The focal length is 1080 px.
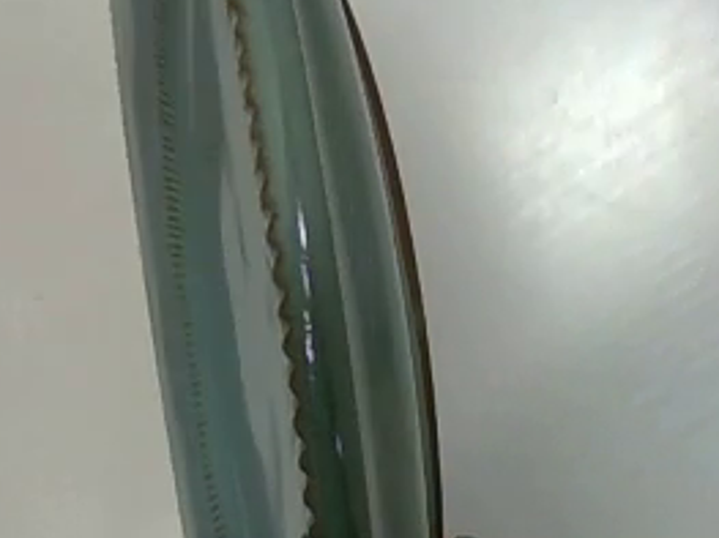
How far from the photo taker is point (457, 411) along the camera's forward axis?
1.083ft

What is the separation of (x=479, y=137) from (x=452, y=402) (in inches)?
3.18

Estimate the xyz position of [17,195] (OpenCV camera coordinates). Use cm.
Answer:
(-10.9, -2.3, 35.6)

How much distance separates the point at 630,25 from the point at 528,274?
78 mm

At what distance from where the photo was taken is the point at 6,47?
14.03 inches

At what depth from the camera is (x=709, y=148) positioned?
0.318 metres

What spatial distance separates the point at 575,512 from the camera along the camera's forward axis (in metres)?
0.324

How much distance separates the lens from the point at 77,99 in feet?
1.156

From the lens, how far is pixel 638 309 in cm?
32.1

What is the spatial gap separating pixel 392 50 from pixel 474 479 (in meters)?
0.133

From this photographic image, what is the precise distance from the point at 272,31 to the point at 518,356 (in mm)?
242

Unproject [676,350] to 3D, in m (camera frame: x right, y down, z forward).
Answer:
(0.095, 0.025, 0.319)

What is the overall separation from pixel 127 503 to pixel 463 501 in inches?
4.34

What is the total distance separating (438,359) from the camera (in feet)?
1.085

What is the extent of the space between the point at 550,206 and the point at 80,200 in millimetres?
148

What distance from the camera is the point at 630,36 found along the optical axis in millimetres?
323

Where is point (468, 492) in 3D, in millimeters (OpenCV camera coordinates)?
(34, 70, 329)

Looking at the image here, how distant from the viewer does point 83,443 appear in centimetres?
35.2
